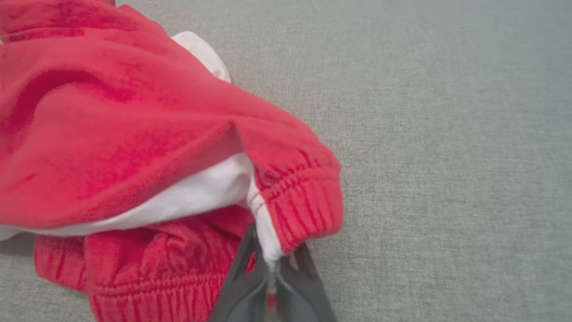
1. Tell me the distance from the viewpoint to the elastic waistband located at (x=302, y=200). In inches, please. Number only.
3.4
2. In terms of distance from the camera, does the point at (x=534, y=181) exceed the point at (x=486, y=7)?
no
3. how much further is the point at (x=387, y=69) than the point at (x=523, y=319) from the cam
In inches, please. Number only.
3.4
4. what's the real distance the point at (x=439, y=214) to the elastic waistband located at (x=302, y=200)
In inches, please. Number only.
3.2
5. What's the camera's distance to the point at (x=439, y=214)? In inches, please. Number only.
5.5
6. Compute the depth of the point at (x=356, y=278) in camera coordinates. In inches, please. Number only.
4.9
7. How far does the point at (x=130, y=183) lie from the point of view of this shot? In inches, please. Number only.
3.8
